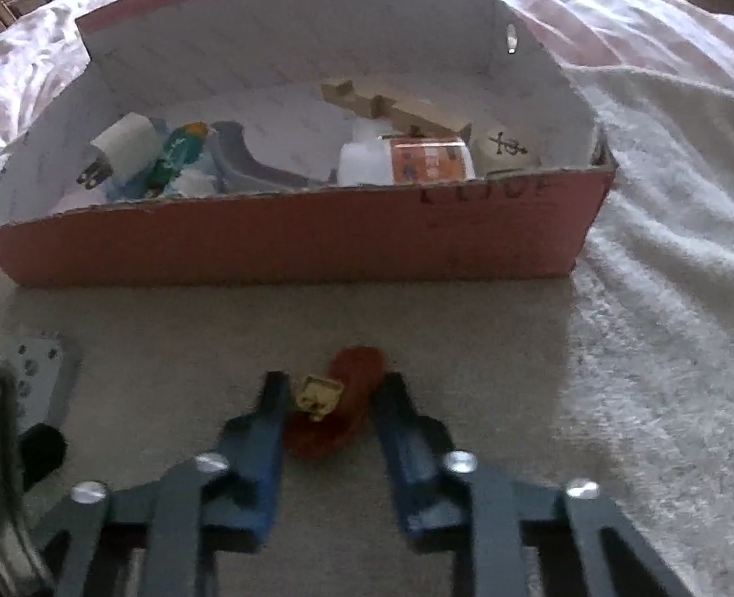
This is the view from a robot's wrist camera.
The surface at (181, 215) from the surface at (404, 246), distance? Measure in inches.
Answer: roughly 2.8 inches
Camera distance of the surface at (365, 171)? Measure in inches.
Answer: 4.8 inches from the camera.
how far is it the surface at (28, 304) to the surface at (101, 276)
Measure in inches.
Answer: Around 2.3 inches, point to point.
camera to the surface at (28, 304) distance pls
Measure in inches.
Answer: The camera is 6.1 inches from the surface at (28, 304).
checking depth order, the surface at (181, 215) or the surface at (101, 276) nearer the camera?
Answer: The surface at (181, 215) is in front.
